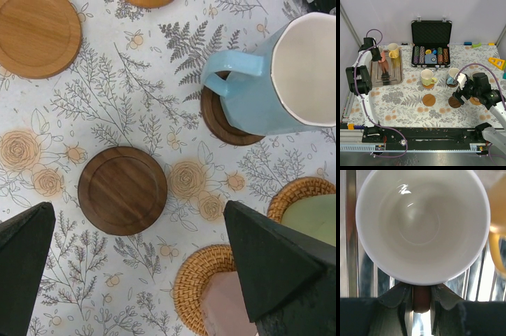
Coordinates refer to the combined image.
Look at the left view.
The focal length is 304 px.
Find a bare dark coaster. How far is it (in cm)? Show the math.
Pixel: (123, 189)
Endpoints: (91, 159), (154, 222)
Size in pixels = √((154 − 91)² + (222 − 159)²) = 89 px
True size ≈ 9.0 cm
Depth = focal length × true size ÷ size in pixels = 304 × 9.0 ÷ 89 = 30.7 cm
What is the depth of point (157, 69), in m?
0.315
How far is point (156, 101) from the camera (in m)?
0.315
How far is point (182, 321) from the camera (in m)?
0.322
